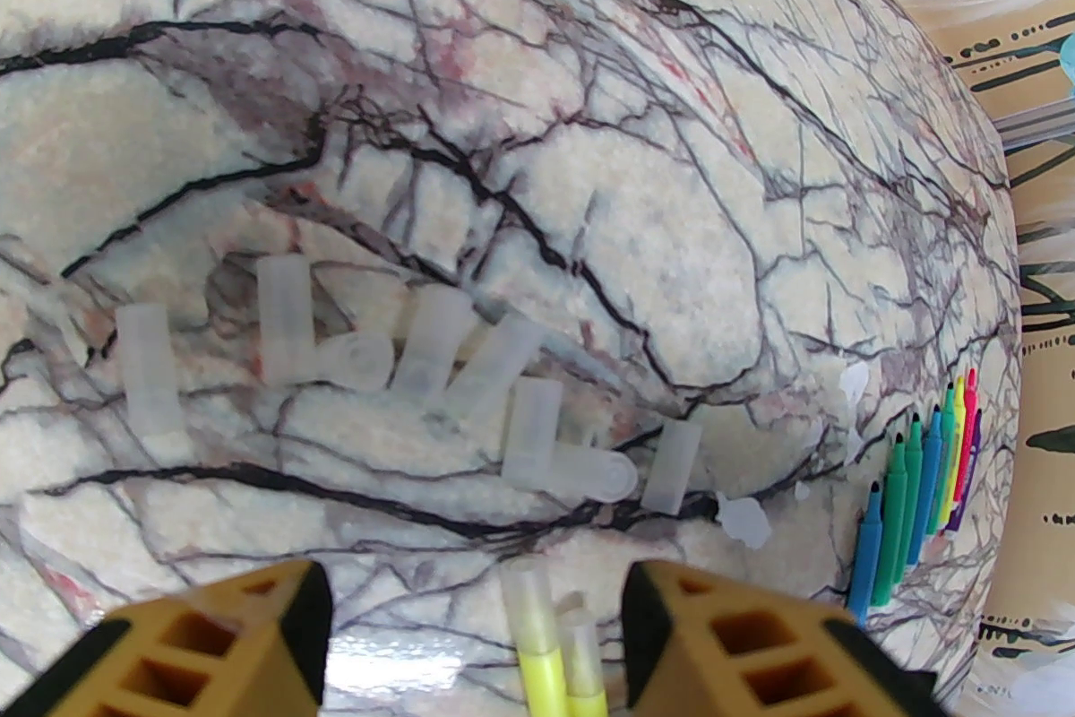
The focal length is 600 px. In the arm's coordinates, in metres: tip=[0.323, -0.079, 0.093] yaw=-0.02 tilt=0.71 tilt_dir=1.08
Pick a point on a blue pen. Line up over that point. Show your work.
Blue pen: at (931, 459)
Spot straight below the gripper: (343, 486)
Offset right in the image: about 0.390 m
Offset up in the image: about -0.040 m (measured in the arm's xy plane; from this camera angle, the point appears above the landing spot)
Image right, in the arm's axes = (cos(yaw), sin(yaw)) = (cos(-0.02), sin(-0.02)) = (1.000, -0.020)
Image up, in the arm's axes = (-sin(yaw), cos(yaw)) = (0.020, 1.000)
Move = offset right * image right + offset up * image up = 0.390 * (1.000, -0.020) + (-0.040) * (0.020, 1.000) = (0.389, -0.048) m
New position = tip + move = (0.323, -0.079) + (0.389, -0.048) = (0.712, -0.127) m
Distance to move = sqrt(0.389^2 + (-0.048)^2) = 0.392 m
Lined up before moving (within 0.02 m)? 0.392 >= 0.02, so no
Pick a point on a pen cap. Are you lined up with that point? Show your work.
Pen cap: at (525, 586)
Spot straight below the gripper: (343, 486)
Offset right in the image: about 0.062 m
Offset up in the image: about -0.041 m
Image right, in the arm's axes = (cos(yaw), sin(yaw)) = (cos(-0.02), sin(-0.02)) = (1.000, -0.020)
Image up, in the arm's axes = (-sin(yaw), cos(yaw)) = (0.020, 1.000)
Move = offset right * image right + offset up * image up = 0.062 * (1.000, -0.020) + (-0.041) * (0.020, 1.000) = (0.061, -0.042) m
New position = tip + move = (0.323, -0.079) + (0.061, -0.042) = (0.384, -0.121) m
Distance to move = sqrt(0.061^2 + (-0.042)^2) = 0.074 m
Lined up (within 0.02 m)? 0.074 >= 0.02, so no
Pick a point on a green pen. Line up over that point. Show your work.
Green pen: at (895, 478)
Spot straight below the gripper: (343, 486)
Offset right in the image: about 0.326 m
Offset up in the image: about -0.041 m
Image right, in the arm's axes = (cos(yaw), sin(yaw)) = (cos(-0.02), sin(-0.02)) = (1.000, -0.020)
Image up, in the arm's axes = (-sin(yaw), cos(yaw)) = (0.020, 1.000)
Move = offset right * image right + offset up * image up = 0.326 * (1.000, -0.020) + (-0.041) * (0.020, 1.000) = (0.325, -0.048) m
New position = tip + move = (0.323, -0.079) + (0.325, -0.048) = (0.648, -0.127) m
Distance to move = sqrt(0.325^2 + (-0.048)^2) = 0.329 m
Lined up before moving (within 0.02 m)? 0.329 >= 0.02, so no
